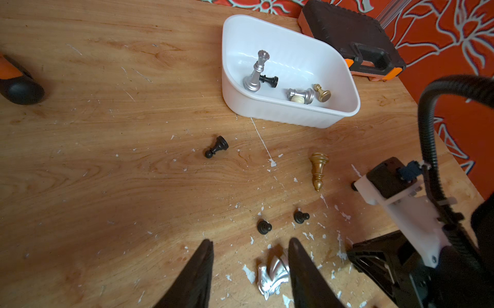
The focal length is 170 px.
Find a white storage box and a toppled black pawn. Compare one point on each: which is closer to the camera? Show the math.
White storage box: pixel (304, 61), depth ≈ 36.4 cm
Toppled black pawn: pixel (222, 145), depth ≈ 23.9 cm
Compare the depths: 23.9 < 36.4
Closer: toppled black pawn
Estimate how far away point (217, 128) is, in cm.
26.4
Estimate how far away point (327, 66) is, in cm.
36.0
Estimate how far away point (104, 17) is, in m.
0.27
